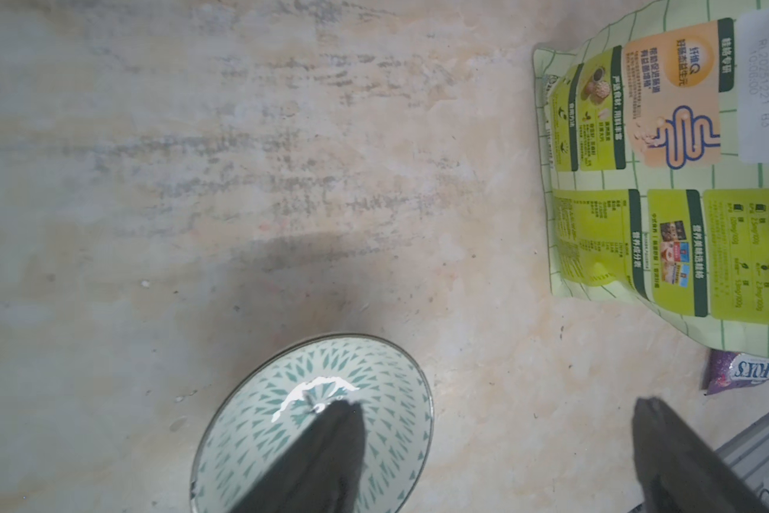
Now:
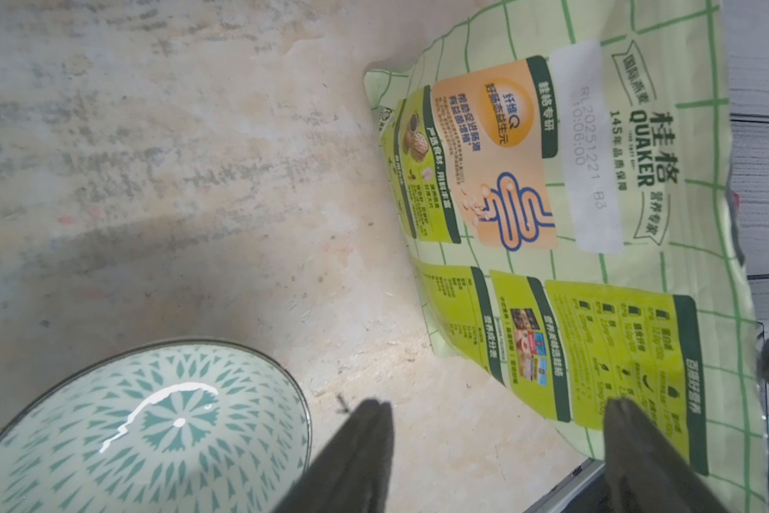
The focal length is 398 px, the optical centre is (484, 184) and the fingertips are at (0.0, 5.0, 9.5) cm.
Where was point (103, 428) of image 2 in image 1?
[267, 402]
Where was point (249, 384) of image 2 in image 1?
[375, 380]
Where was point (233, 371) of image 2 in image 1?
[364, 369]
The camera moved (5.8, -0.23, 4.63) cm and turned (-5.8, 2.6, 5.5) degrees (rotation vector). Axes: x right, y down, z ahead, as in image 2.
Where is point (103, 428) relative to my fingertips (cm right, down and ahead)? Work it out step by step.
In image 1: (267, 402)
Lens distortion: small
With the camera's turn undone = (267, 402) rotated by (5.8, -2.6, -5.5) degrees = (275, 376)
Shift in x = 275 - 103 = 172 px
Pixels from centre = 275 - 484 = -209 px
Depth = (focal length * move right - pixels from centre * move ahead) / shift = (398 * 5.8 - (-209) * 4.63) / 172 = (2308.4 - (-967.67)) / 172 = 3276.07 / 172 = 19.0 cm
Right of the camera ≈ -18.4 cm
Down from the camera ≈ 10.9 cm
Offset = (right, down, depth) - fingertips = (-18.4, 10.9, 19.0) - (0.0, 5.0, 9.5) = (-18.4, 5.9, 9.5) cm
Would the fingertips close on that exact spot? no
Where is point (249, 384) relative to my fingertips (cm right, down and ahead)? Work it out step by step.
In image 1: (375, 380)
Lens distortion: small
With the camera's turn undone = (375, 380) rotated by (5.8, -2.6, -5.5) degrees = (378, 344)
Shift in x = 378 - 249 = 129 px
Pixels from centre = 378 - 484 = -106 px
Depth = (focal length * move right - pixels from centre * move ahead) / shift = (398 * 5.8 - (-106) * 4.63) / 129 = (2308.4 - (-490.78)) / 129 = 2799.18 / 129 = 21.7 cm
Right of the camera ≈ -12.9 cm
Down from the camera ≈ 10.2 cm
Offset = (right, down, depth) - fingertips = (-12.9, 10.2, 21.7) - (0.0, 5.0, 9.5) = (-12.9, 5.2, 12.2) cm
Would the fingertips close on that exact spot? no
